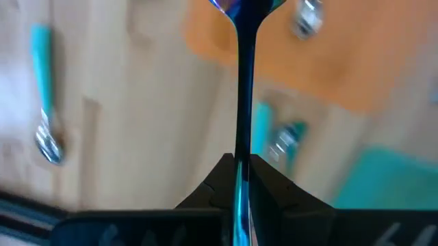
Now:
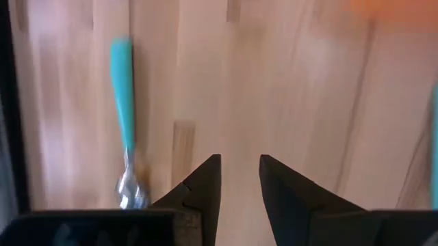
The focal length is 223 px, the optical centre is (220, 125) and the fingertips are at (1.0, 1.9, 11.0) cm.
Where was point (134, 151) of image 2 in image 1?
[51, 114]
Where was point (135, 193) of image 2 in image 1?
[52, 146]
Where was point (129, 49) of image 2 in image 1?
[48, 32]
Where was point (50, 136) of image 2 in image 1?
out of view
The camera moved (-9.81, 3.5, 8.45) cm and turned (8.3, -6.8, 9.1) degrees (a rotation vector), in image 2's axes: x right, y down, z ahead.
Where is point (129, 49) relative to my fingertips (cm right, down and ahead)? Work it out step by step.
Same point in image 1: (48, 32)
Lens distortion: small
With the camera's turn undone = (48, 32) rotated by (-8.3, 6.8, -9.1) degrees = (84, 96)
Disparity in y = 96 − 49 = 47 px
Pixels from centre = 96 − 125 = -29 px
Depth = (focal length × move down − pixels from centre × move ahead) / disparity = (223 × 3.5 − (-29) × 8.45) / 47 = (780.5 − (-245.05)) / 47 = 1025.55 / 47 = 21.8 cm
Right of the camera ≈ -9.0 cm
Down from the camera ≈ -7.5 cm
From the fingertips = (right, down, depth) − fingertips = (-9.0, -7.5, 21.8) − (1.0, 1.9, 11.0) = (-10.0, -9.4, 10.8) cm
Would closing now pinch that exact spot? no
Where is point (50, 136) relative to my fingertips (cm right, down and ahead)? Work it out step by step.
Same point in image 1: out of view, so can't triangulate
Estimated depth ≈ 25.8 cm
Right of the camera ≈ -20.1 cm
Down from the camera ≈ 1.3 cm
From the fingertips = (right, down, depth) − fingertips = (-20.1, 1.3, 25.8) − (1.0, 1.9, 11.0) = (-21.1, -0.6, 14.8) cm
Would closing now pinch that exact spot? no
